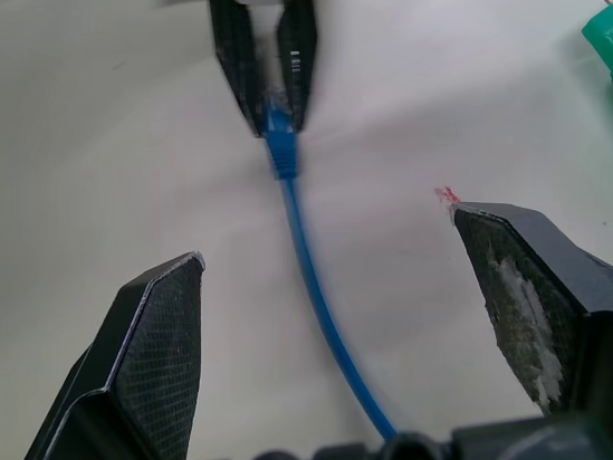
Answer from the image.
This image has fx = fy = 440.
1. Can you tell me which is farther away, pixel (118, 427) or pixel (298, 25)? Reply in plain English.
Of pixel (118, 427) and pixel (298, 25), the more remote from the camera is pixel (298, 25).
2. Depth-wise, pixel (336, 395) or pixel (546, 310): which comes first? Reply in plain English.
Between pixel (336, 395) and pixel (546, 310), the one that comes first in depth is pixel (546, 310).
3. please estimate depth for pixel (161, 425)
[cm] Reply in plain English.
Pixel (161, 425) sits 7.0 cm from the camera.
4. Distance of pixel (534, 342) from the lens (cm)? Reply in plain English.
The distance between the lens and pixel (534, 342) is 7.4 cm.
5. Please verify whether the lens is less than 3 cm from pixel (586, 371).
No.
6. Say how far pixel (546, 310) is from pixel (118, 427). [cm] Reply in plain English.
The estimated distance from pixel (118, 427) to pixel (546, 310) is 6.6 cm.
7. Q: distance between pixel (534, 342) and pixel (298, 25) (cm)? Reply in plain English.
The Euclidean distance from pixel (534, 342) to pixel (298, 25) measures 15.8 cm.
